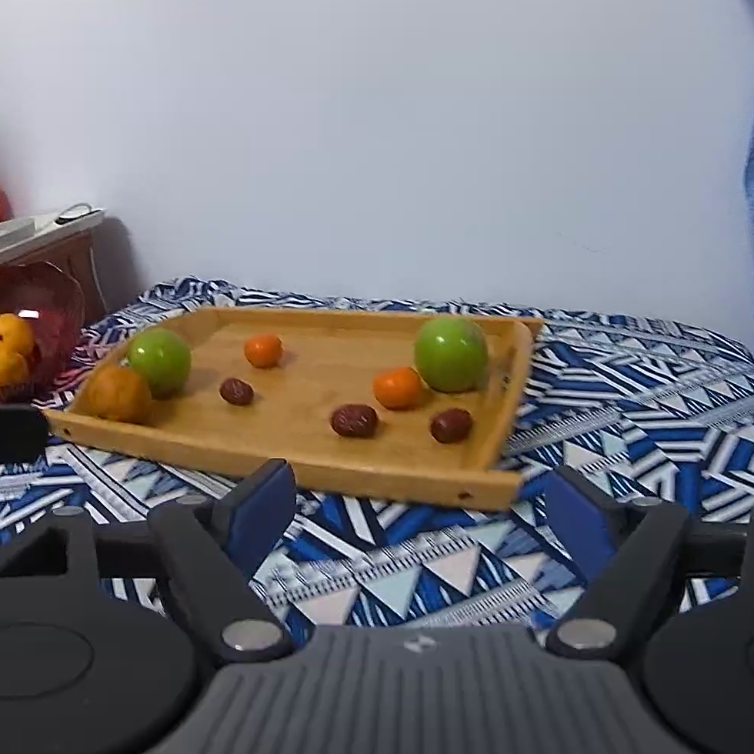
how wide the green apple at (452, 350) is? 2.2 inches
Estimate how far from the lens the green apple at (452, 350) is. 16.6 inches
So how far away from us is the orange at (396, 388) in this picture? 16.1 inches
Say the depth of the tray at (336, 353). 20.4 inches
